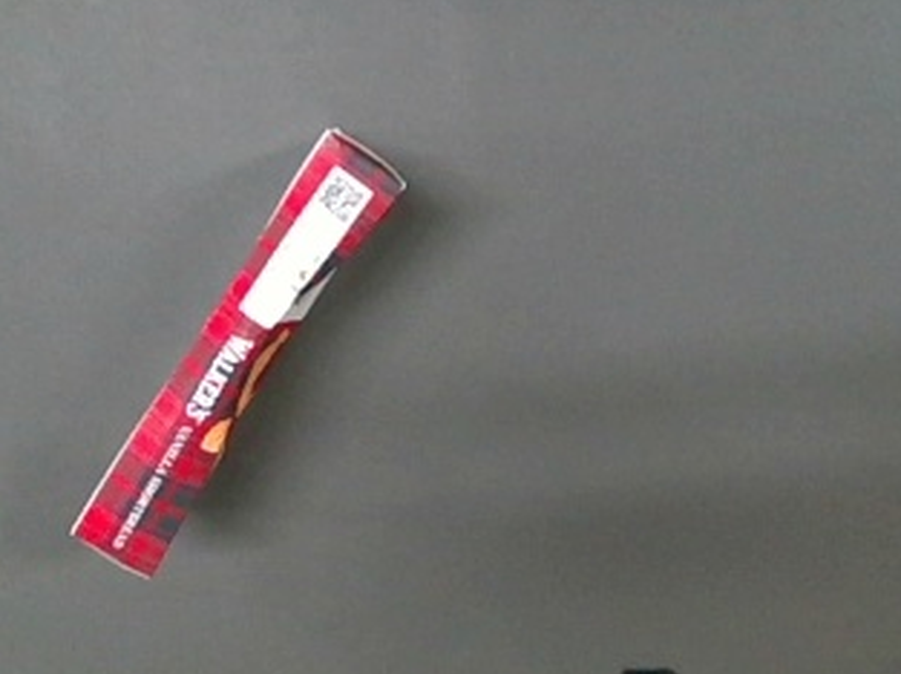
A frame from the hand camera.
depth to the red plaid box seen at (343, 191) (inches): 18.8
